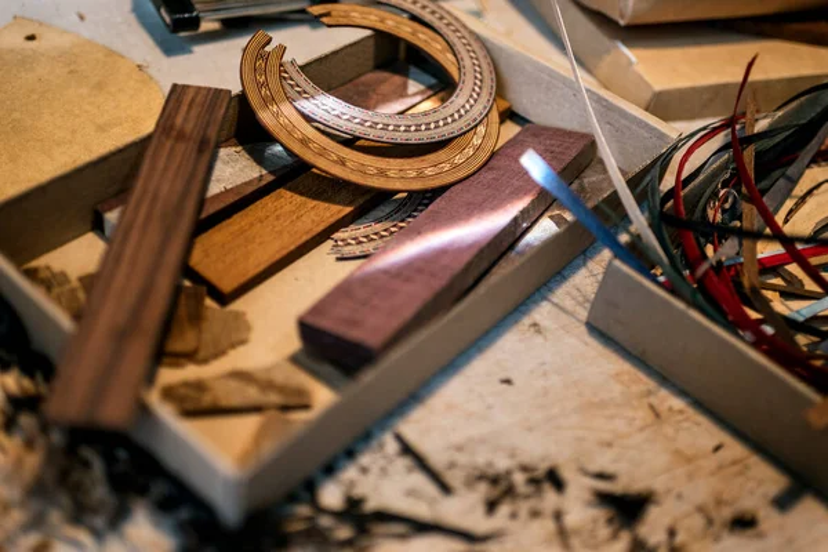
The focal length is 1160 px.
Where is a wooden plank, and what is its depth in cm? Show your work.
Position in the image: (140, 268)
Edge pixels: (84, 425), (206, 89)
Size in pixels = √((206 − 84)² + (425 − 89)²) = 357 px
Physical size ≈ 14.2 cm
Distance from the camera = focal length × physical size / size in pixels = 1160 × 14.2 / 357 = 46.1 cm
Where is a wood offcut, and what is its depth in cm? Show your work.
Position in the image: (278, 163)
Edge pixels: (106, 235), (429, 75)
Size in pixels = √((429 − 106)² + (235 − 75)²) = 360 px
Physical size ≈ 17.3 cm
Distance from the camera = focal length × physical size / size in pixels = 1160 × 17.3 / 360 = 55.7 cm
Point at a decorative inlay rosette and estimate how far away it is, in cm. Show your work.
Position in the image: (352, 160)
Edge pixels: (242, 83), (482, 163)
Size in pixels = √((482 − 242)² + (163 − 83)²) = 253 px
Physical size ≈ 12.0 cm
Distance from the camera = focal length × physical size / size in pixels = 1160 × 12.0 / 253 = 55.0 cm
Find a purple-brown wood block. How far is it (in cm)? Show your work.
Position in the image: (440, 251)
Edge pixels: (313, 353), (578, 133)
Size in pixels = √((578 − 313)² + (353 − 133)²) = 344 px
Physical size ≈ 15.0 cm
Distance from the camera = focal length × physical size / size in pixels = 1160 × 15.0 / 344 = 50.6 cm
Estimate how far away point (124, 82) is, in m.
0.596
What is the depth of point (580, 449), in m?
0.482
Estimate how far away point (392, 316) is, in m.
0.473
